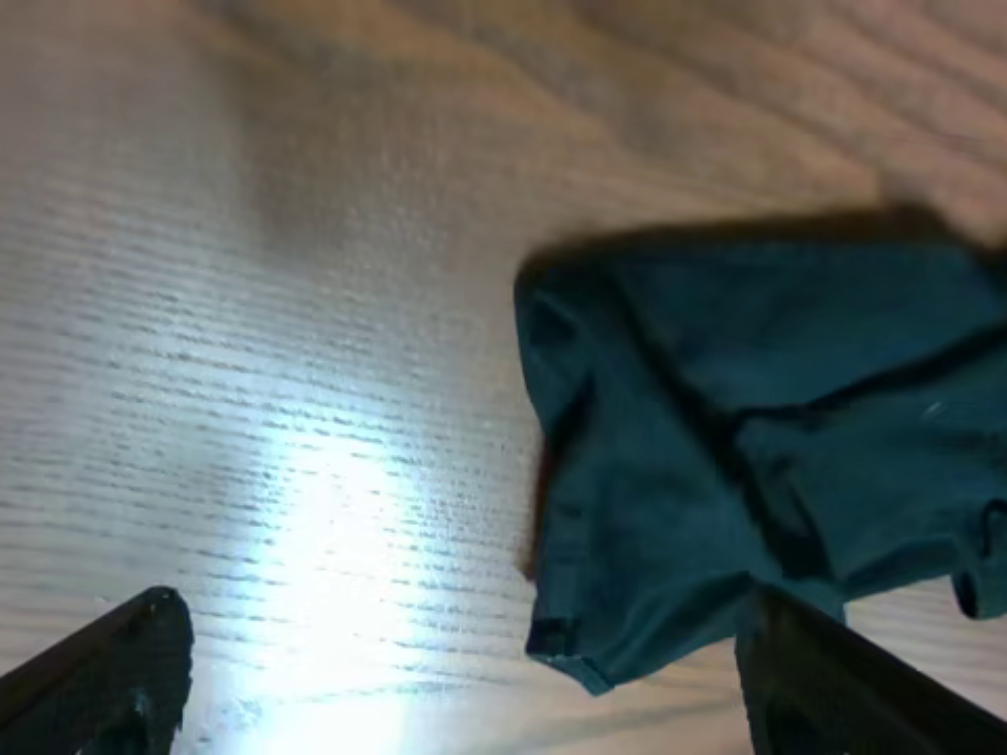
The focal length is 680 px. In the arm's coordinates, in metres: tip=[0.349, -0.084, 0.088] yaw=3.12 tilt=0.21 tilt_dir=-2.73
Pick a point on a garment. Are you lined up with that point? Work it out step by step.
Garment: pixel (827, 407)
Where the gripper would land: (379, 369)
Error right in the image ≈ 0.129 m
Error up in the image ≈ -0.012 m
Image right, in the arm's axes = (cos(yaw), sin(yaw)) = (cos(3.12), sin(3.12)) = (-1.000, 0.022)
Image up, in the arm's axes = (-sin(yaw), cos(yaw)) = (-0.022, -1.000)
Move = error right × image right + error up × image up = 0.129 × (-1.000, 0.022) + (-0.012) × (-0.022, -1.000) = (-0.129, 0.015) m
Goal = tip + move = (0.349, -0.084) + (-0.129, 0.015) = (0.220, -0.069) m
Distance to move = √((-0.129)² + 0.015²) = 0.130 m
Lined up (within 0.02 m)? 0.130 ≥ 0.02, so no
